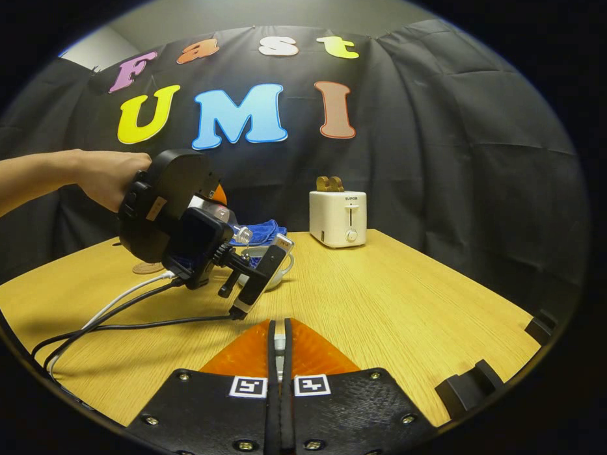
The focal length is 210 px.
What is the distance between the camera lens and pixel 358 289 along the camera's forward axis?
319 mm

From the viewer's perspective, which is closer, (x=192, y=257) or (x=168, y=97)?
(x=192, y=257)

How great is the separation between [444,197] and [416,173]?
150 millimetres

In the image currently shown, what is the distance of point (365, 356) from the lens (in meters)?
0.167

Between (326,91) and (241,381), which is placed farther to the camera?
(326,91)

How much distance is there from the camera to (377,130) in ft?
2.390

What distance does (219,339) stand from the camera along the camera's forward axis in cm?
19.0

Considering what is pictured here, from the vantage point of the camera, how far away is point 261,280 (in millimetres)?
189

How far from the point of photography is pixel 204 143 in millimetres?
628

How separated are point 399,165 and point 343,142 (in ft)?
0.771

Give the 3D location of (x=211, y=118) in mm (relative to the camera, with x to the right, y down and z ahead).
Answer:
(-324, -463, 612)

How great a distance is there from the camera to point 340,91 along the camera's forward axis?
671 millimetres

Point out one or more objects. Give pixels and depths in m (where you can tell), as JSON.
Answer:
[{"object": "round coaster", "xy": [148, 267], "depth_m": 0.375}, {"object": "white toaster", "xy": [337, 219], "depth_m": 0.523}, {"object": "blue cloth", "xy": [264, 229], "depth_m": 0.655}, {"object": "teapot", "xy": [276, 268]}]

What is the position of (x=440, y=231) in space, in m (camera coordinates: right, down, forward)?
(0.485, 0.013, 0.613)

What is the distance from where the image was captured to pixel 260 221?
2.399 feet

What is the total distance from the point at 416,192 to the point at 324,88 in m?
0.582

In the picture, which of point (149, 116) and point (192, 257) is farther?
point (149, 116)

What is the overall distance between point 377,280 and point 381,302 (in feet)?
0.254
